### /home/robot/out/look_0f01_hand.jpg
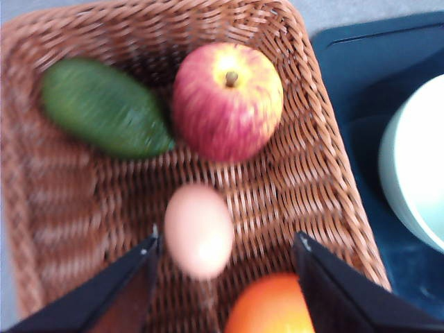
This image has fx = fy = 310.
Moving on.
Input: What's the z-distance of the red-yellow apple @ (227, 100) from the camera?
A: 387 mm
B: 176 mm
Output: B
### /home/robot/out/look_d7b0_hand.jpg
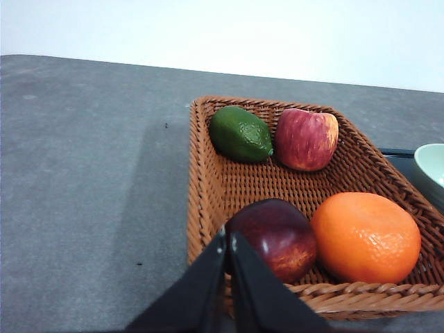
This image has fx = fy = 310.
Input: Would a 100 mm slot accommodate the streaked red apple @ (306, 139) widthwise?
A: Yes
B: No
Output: A
